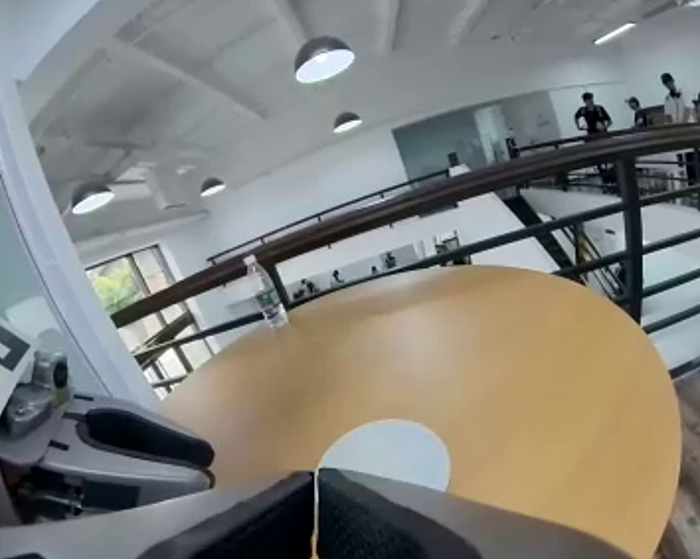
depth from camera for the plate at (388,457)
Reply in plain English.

Estimated at 299 millimetres.

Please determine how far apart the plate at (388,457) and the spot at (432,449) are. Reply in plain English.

The distance is about 50 millimetres.

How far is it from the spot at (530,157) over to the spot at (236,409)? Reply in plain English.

Close to 1098 millimetres.

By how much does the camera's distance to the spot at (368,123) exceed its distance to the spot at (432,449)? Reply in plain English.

The spot at (368,123) sits 5615 millimetres further back.

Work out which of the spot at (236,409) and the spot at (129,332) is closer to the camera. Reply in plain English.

The spot at (236,409), by the look of it.

